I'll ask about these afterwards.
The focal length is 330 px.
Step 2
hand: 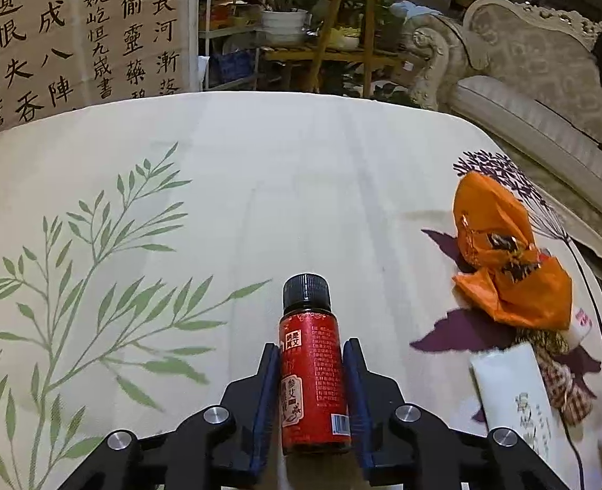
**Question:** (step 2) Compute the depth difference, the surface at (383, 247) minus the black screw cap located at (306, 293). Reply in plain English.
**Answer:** 49 millimeters farther.

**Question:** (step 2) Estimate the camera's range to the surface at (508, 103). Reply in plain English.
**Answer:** Looks like 1113 millimeters.

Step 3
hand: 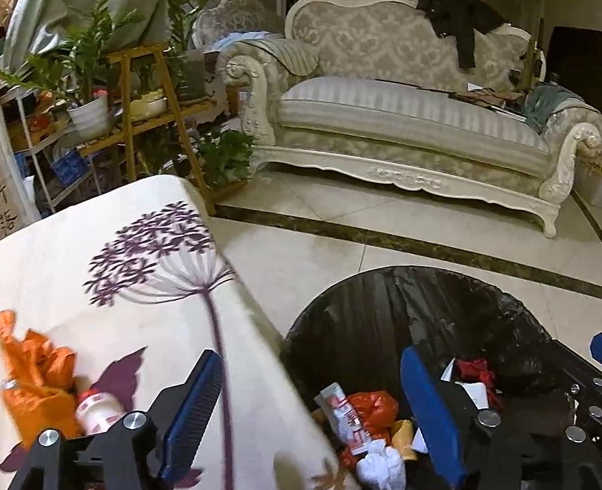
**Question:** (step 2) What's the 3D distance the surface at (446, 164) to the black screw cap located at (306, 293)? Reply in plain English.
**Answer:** Close to 194 millimeters.

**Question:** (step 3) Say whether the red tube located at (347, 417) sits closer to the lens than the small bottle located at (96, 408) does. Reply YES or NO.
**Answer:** NO.

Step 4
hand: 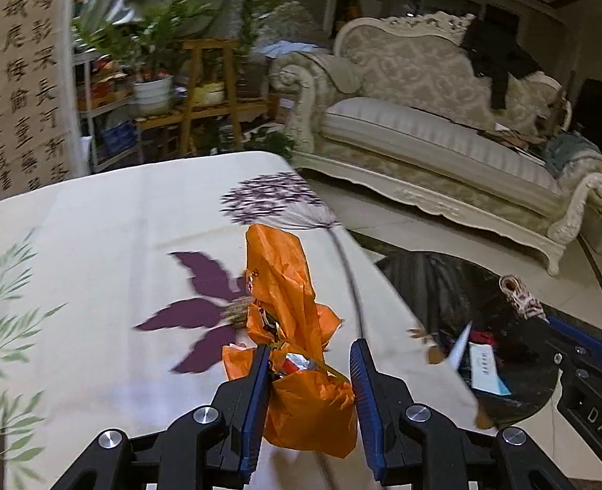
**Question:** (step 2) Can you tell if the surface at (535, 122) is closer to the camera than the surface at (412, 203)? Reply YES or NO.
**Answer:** NO.

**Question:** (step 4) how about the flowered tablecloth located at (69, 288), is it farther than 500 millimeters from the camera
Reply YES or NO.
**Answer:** NO.

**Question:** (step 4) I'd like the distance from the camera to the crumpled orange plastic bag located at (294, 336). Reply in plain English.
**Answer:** 110 millimeters.

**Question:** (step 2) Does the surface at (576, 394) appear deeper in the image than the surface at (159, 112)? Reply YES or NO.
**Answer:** NO.

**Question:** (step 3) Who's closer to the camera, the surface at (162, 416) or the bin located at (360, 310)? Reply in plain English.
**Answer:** The surface at (162, 416) is closest.

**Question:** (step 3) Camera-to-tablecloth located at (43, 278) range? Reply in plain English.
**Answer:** Estimated at 212 millimeters.

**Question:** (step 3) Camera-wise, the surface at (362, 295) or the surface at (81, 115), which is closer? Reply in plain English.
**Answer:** The surface at (362, 295) is nearer.

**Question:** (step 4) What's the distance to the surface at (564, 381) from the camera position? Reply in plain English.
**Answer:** Maybe 87 millimeters.

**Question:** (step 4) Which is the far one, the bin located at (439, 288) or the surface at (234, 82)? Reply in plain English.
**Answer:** The more distant is the surface at (234, 82).

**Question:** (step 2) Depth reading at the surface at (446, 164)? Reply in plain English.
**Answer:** 249 millimeters from the camera.

